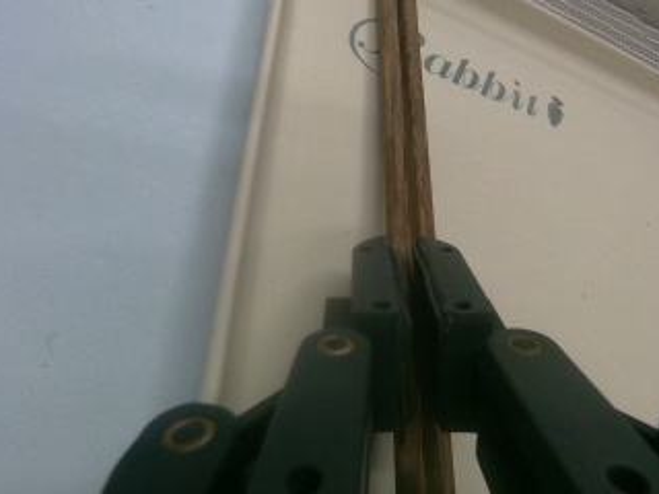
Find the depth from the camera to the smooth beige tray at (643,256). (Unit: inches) 6.7 in
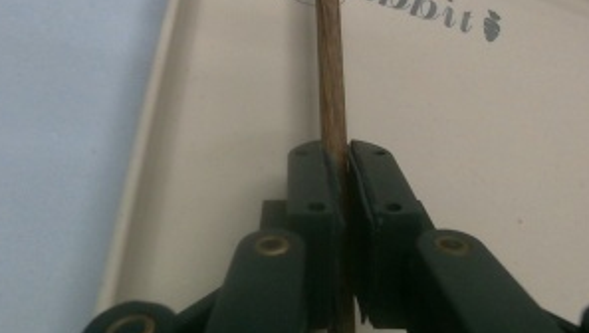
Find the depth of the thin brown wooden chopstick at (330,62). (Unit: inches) 4.9 in
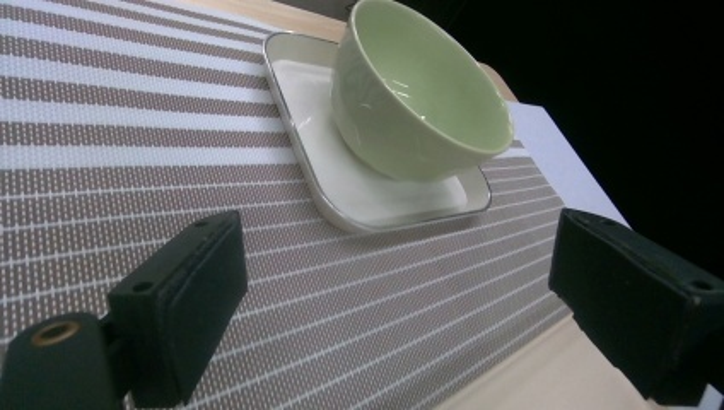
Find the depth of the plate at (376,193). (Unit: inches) 9.0 in
